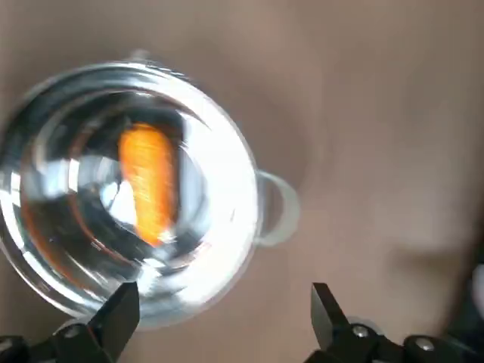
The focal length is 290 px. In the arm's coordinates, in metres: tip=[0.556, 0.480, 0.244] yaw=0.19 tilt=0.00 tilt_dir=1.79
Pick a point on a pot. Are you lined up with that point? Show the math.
Pot: pixel (227, 197)
Going straight down, the gripper lands at: (235, 217)
Error right in the image ~ -0.010 m
Error up in the image ~ 0.016 m
Image right, in the arm's axes = (cos(yaw), sin(yaw)) = (cos(0.19), sin(0.19)) = (0.982, 0.189)
Image up, in the arm's axes = (-sin(yaw), cos(yaw)) = (-0.189, 0.982)
Move = error right * image right + error up * image up = -0.010 * (0.982, 0.189) + 0.016 * (-0.189, 0.982) = (-0.013, 0.014) m
Goal = tip + move = (0.556, 0.480) + (-0.013, 0.014) = (0.543, 0.494) m
Distance to move = sqrt((-0.013)**2 + 0.014**2) = 0.019 m
Lined up (within 0.02 m)? 0.019 < 0.02, so yes
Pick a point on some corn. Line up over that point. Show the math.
Corn: pixel (148, 182)
Going straight down, the gripper lands at: (235, 217)
Error right in the image ~ -0.096 m
Error up in the image ~ 0.037 m
Image right, in the arm's axes = (cos(yaw), sin(yaw)) = (cos(0.19), sin(0.19)) = (0.982, 0.189)
Image up, in the arm's axes = (-sin(yaw), cos(yaw)) = (-0.189, 0.982)
Move = error right * image right + error up * image up = -0.096 * (0.982, 0.189) + 0.037 * (-0.189, 0.982) = (-0.101, 0.018) m
Goal = tip + move = (0.556, 0.480) + (-0.101, 0.018) = (0.455, 0.498) m
Distance to move = sqrt((-0.101)**2 + 0.018**2) = 0.103 m
Already lined up (within 0.02 m)? 0.103 >= 0.02, so no
